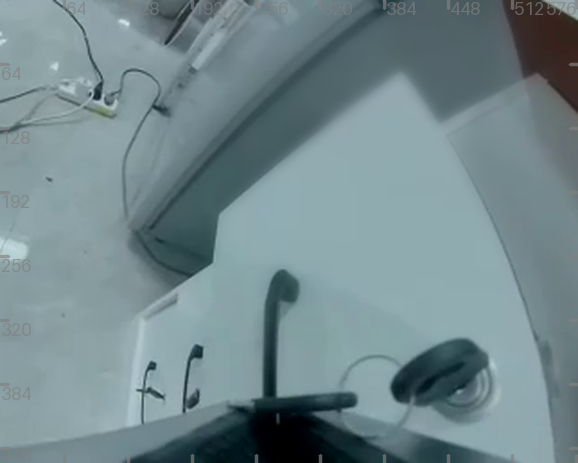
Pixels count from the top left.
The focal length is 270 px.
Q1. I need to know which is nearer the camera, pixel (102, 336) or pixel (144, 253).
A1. Pixel (102, 336)

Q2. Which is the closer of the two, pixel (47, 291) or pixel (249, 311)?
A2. Pixel (249, 311)

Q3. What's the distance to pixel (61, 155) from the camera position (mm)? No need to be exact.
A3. Approx. 576 millimetres

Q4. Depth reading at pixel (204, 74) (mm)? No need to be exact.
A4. Approx. 652 millimetres

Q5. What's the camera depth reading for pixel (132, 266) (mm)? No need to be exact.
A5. Approx. 602 millimetres

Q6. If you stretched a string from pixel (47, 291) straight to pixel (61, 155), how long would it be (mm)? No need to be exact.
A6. Approx. 367 millimetres

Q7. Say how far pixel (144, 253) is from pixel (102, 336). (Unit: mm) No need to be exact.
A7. Approx. 233 millimetres

